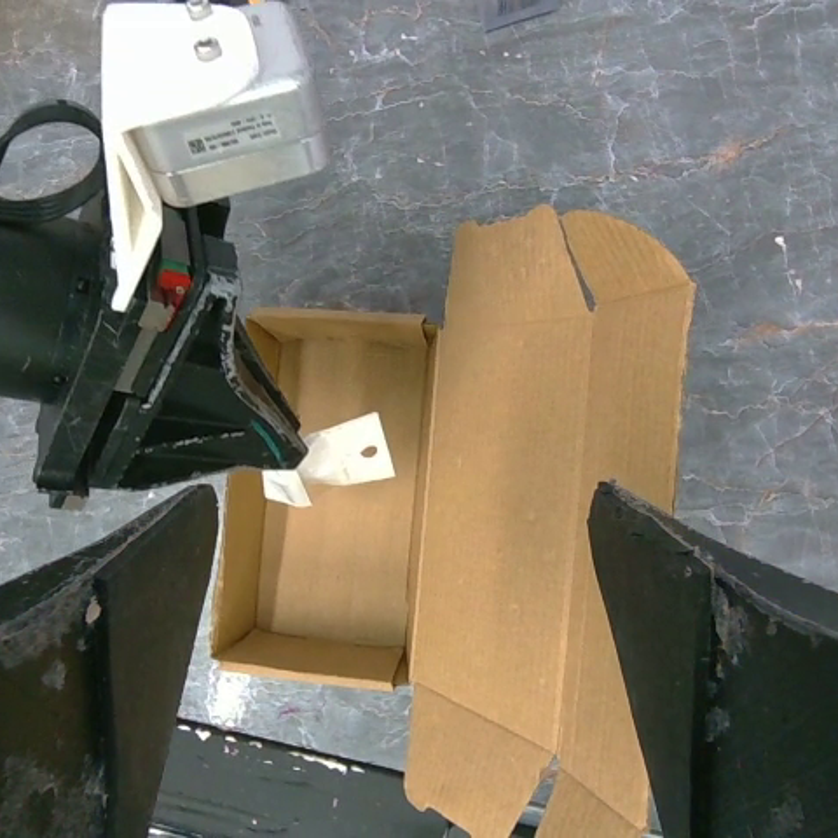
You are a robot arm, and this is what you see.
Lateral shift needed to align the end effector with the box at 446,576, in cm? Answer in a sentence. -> The left/right displacement of the box at 446,576 relative to the tool tip is 1.9cm right.
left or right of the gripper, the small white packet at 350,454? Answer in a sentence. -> To center on the small white packet at 350,454, the arm must translate left.
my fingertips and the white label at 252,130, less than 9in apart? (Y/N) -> Y.
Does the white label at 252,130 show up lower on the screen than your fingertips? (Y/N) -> N.
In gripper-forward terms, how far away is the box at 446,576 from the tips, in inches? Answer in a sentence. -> Counting only the direction the gripper points, the box at 446,576 is ahead of the jaw tips by 2.5in.
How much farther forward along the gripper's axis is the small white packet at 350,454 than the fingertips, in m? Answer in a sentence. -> Along where the gripper points, the separation between its tips and the small white packet at 350,454 is 0.092m.
